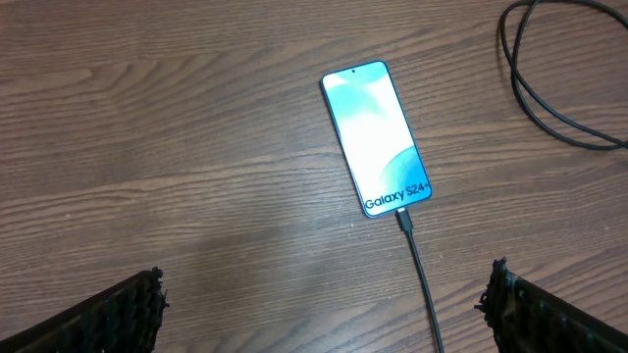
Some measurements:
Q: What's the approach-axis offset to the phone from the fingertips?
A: about 23.9 centimeters
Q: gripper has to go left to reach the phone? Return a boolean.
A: false
